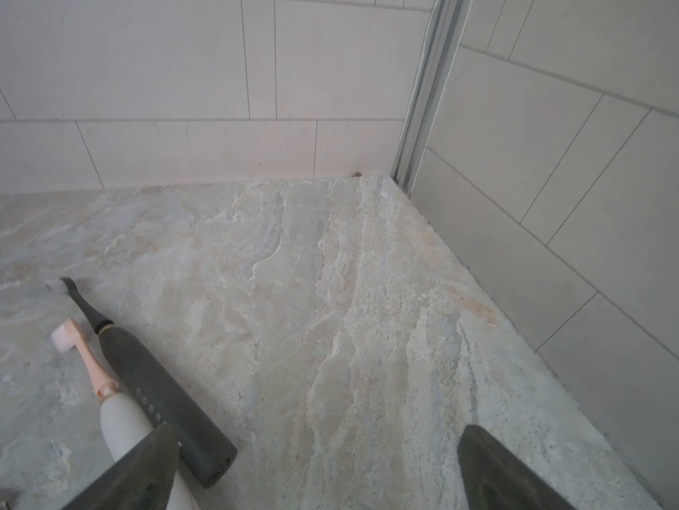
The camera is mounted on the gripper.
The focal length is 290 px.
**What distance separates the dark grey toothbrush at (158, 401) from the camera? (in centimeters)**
About 17.7 centimeters

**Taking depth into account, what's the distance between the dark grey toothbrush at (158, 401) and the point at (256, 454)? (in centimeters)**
About 7.2 centimeters

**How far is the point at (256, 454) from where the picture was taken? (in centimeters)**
About 17.8 centimeters

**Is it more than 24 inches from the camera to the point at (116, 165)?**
No

